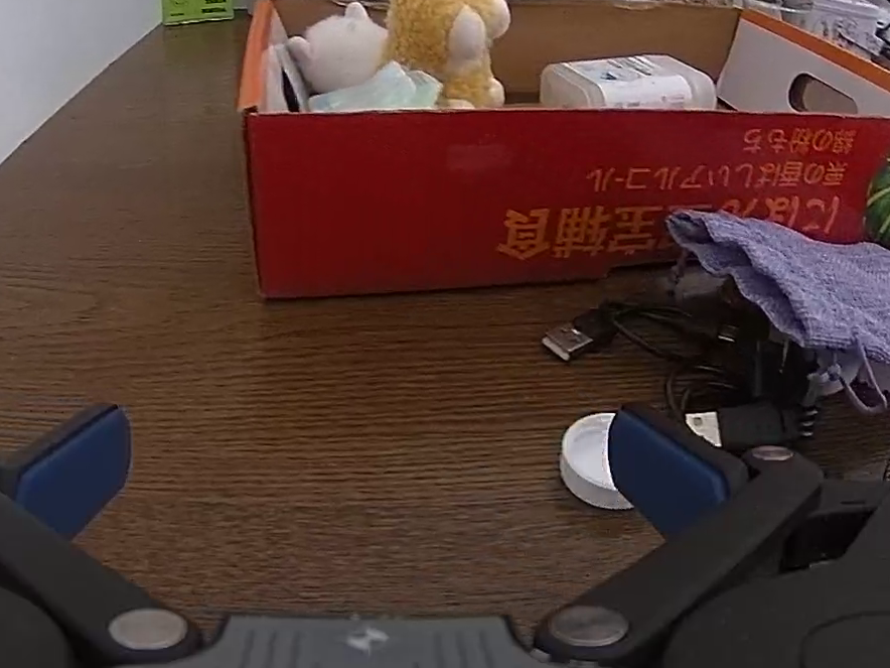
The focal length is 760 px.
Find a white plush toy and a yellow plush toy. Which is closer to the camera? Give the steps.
White plush toy: pixel (339, 51), depth ≈ 41.1 cm
Yellow plush toy: pixel (446, 11), depth ≈ 34.3 cm
Depths: 34.3 < 41.1
Closer to the camera: yellow plush toy
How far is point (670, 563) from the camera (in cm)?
6.9
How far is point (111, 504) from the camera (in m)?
0.186
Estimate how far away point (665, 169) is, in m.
0.261
